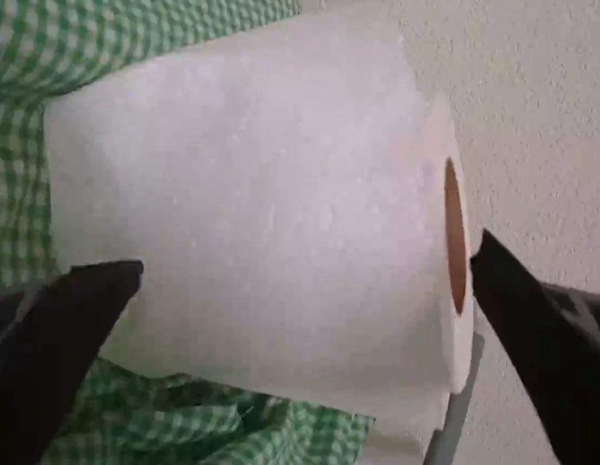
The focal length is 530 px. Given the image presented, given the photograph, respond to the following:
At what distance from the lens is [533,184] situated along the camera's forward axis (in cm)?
34.4

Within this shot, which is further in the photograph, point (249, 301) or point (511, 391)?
point (511, 391)

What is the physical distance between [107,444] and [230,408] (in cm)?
4.4

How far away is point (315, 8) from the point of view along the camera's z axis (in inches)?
14.10

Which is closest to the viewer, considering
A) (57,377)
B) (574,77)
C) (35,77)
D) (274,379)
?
(57,377)

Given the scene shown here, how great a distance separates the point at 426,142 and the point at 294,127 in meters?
0.031

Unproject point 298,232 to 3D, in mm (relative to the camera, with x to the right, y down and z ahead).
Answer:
(0, 1, 125)

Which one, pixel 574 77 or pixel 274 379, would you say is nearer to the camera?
pixel 274 379

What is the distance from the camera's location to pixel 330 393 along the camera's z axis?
0.145m

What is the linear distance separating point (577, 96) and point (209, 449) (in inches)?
11.28

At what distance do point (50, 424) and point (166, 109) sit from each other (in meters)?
0.076

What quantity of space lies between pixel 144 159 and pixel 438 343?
8.4 cm

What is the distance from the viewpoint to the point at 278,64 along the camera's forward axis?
12.8cm

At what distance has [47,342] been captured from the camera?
0.087 meters

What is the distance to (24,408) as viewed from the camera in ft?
0.267

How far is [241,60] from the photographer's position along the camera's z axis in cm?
13.0

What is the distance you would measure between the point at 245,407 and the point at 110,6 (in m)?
0.141

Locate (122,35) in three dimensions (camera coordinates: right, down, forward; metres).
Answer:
(-0.050, -0.054, 0.140)

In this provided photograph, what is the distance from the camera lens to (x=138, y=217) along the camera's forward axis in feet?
0.436

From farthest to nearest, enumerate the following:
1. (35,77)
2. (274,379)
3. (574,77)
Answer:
(574,77)
(274,379)
(35,77)

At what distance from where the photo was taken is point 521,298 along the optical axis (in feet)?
0.317

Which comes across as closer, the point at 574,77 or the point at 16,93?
the point at 16,93

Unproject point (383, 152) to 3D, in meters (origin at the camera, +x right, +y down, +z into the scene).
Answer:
(0.019, -0.018, 0.121)
